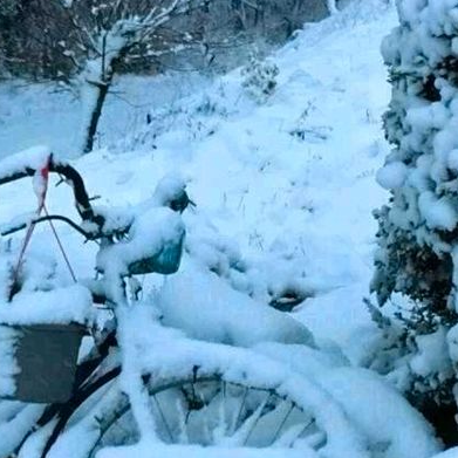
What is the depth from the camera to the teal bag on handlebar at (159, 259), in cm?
323.6
